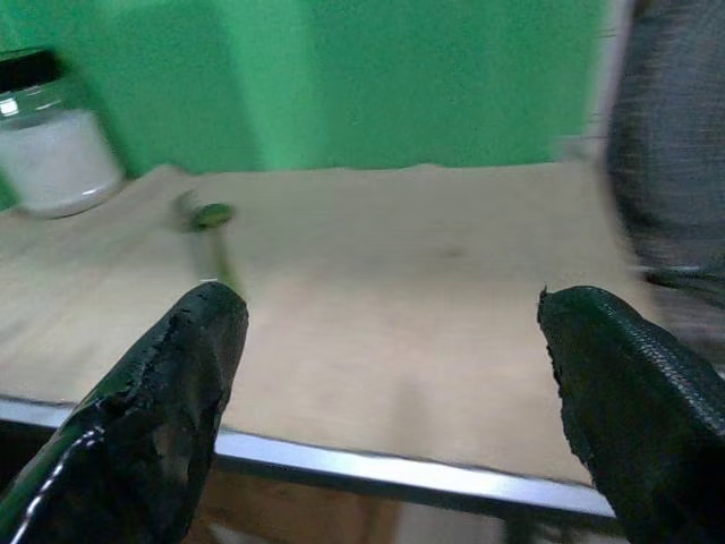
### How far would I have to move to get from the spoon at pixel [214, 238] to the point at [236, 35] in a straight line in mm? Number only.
203

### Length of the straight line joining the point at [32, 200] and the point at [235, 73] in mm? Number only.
262

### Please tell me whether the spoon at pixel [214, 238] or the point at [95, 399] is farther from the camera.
spoon at pixel [214, 238]

